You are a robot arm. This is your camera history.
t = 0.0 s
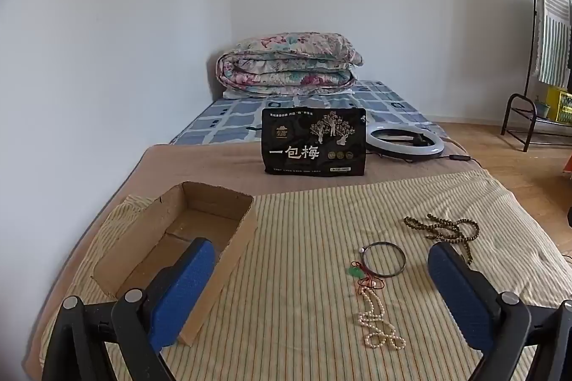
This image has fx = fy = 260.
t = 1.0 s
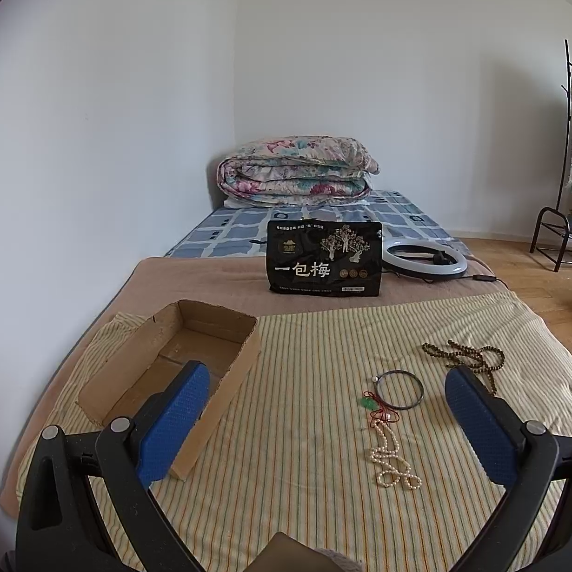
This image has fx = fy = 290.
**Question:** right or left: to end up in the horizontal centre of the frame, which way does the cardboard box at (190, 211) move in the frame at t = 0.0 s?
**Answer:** right

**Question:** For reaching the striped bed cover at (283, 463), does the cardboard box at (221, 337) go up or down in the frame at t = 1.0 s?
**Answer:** down

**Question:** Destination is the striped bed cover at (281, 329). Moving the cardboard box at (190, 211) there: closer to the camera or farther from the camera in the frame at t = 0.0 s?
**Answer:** closer

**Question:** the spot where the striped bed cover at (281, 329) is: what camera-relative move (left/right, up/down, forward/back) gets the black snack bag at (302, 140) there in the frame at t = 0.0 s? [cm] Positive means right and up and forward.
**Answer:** [-1.0, -26.1, -30.3]

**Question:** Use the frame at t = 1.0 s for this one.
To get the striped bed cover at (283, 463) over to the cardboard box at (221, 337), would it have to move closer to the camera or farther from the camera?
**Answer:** farther

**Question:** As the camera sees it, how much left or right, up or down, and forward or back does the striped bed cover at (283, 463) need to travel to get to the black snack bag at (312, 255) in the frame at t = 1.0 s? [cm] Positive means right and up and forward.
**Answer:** [2.2, 26.0, 30.3]

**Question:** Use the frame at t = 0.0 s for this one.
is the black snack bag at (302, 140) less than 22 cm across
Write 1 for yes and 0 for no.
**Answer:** 1

